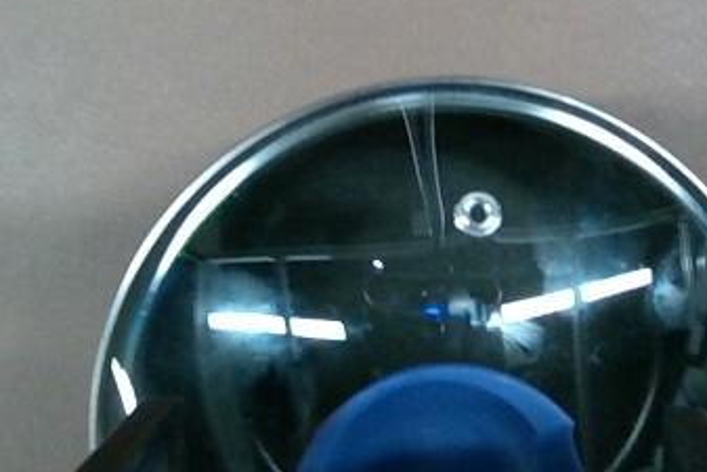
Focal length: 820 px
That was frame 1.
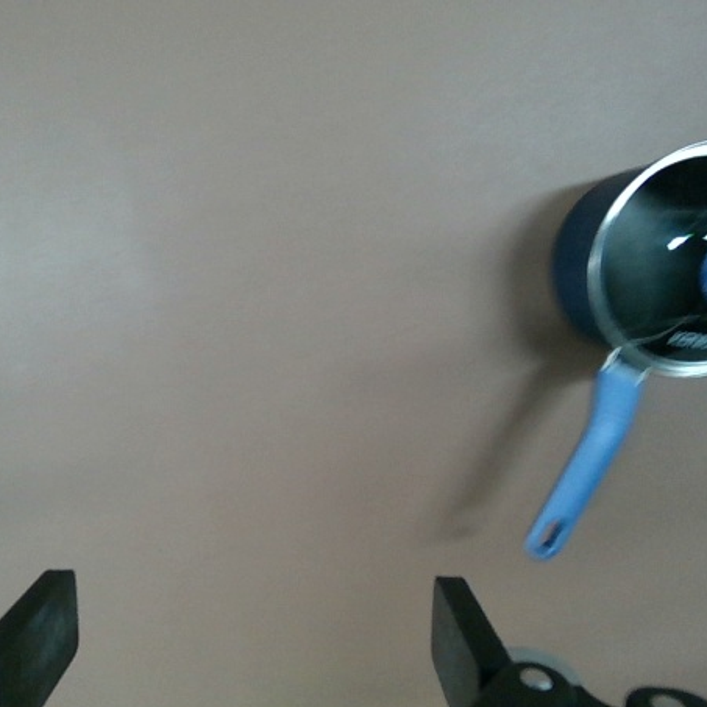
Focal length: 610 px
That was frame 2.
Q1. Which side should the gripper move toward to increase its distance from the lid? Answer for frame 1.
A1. left

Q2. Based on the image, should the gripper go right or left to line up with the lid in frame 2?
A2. right

